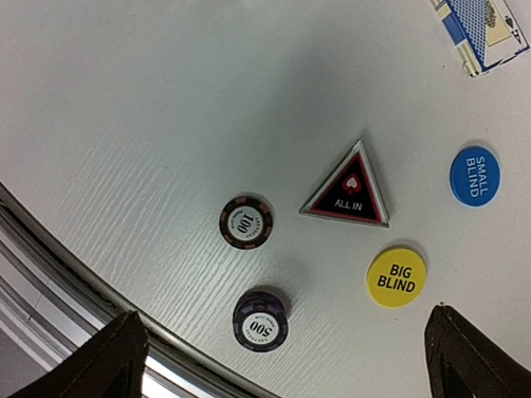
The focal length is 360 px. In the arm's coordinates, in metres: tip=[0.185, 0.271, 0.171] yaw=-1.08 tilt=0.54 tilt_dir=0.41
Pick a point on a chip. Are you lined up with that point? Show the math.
Chip: at (245, 220)
Where the gripper would land: (272, 237)
Gap right in the image ≈ -0.020 m
Gap up in the image ≈ 0.014 m
Image right, in the arm's axes = (cos(yaw), sin(yaw)) = (cos(-1.08), sin(-1.08)) = (0.471, -0.882)
Image up, in the arm's axes = (-sin(yaw), cos(yaw)) = (0.882, 0.471)
Move = gap right × image right + gap up × image up = -0.020 × (0.471, -0.882) + 0.014 × (0.882, 0.471) = (0.003, 0.024) m
Target = tip + move = (0.185, 0.271) + (0.003, 0.024) = (0.188, 0.295) m
Distance to move = √(0.003² + 0.024²) = 0.024 m
Lined up (within 0.02 m)? 0.024 ≥ 0.02, so no
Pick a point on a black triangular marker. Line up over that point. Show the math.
Black triangular marker: at (349, 196)
Where the gripper would land: (272, 237)
Gap right in the image ≈ 0.059 m
Gap up in the image ≈ 0.031 m
Image right, in the arm's axes = (cos(yaw), sin(yaw)) = (cos(-1.08), sin(-1.08)) = (0.471, -0.882)
Image up, in the arm's axes = (-sin(yaw), cos(yaw)) = (0.882, 0.471)
Move = gap right × image right + gap up × image up = 0.059 × (0.471, -0.882) + 0.031 × (0.882, 0.471) = (0.055, -0.037) m
Target = tip + move = (0.185, 0.271) + (0.055, -0.037) = (0.240, 0.234) m
Distance to move = √(0.055² + (-0.037)²) = 0.066 m
Lined up to begin with (within 0.02 m)? 0.066 ≥ 0.02, so no
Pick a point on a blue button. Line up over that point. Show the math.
Blue button: at (476, 173)
Where the gripper would land: (272, 237)
Gap right in the image ≈ 0.172 m
Gap up in the image ≈ 0.045 m
Image right, in the arm's axes = (cos(yaw), sin(yaw)) = (cos(-1.08), sin(-1.08)) = (0.471, -0.882)
Image up, in the arm's axes = (-sin(yaw), cos(yaw)) = (0.882, 0.471)
Move = gap right × image right + gap up × image up = 0.172 × (0.471, -0.882) + 0.045 × (0.882, 0.471) = (0.121, -0.131) m
Target = tip + move = (0.185, 0.271) + (0.121, -0.131) = (0.306, 0.140) m
Distance to move = √(0.121² + (-0.131)²) = 0.178 m
Lined up to begin with (within 0.02 m)? 0.178 ≥ 0.02, so no
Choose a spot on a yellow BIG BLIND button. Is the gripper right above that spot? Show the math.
Yellow BIG BLIND button: at (396, 275)
Where the gripper would land: (272, 237)
Gap right in the image ≈ 0.098 m
Gap up in the image ≈ -0.034 m
Image right, in the arm's axes = (cos(yaw), sin(yaw)) = (cos(-1.08), sin(-1.08)) = (0.471, -0.882)
Image up, in the arm's axes = (-sin(yaw), cos(yaw)) = (0.882, 0.471)
Move = gap right × image right + gap up × image up = 0.098 × (0.471, -0.882) + (-0.034) × (0.882, 0.471) = (0.016, -0.102) m
Target = tip + move = (0.185, 0.271) + (0.016, -0.102) = (0.201, 0.169) m
Distance to move = √(0.016² + (-0.102)²) = 0.103 m
Lined up (within 0.02 m)? 0.103 ≥ 0.02, so no
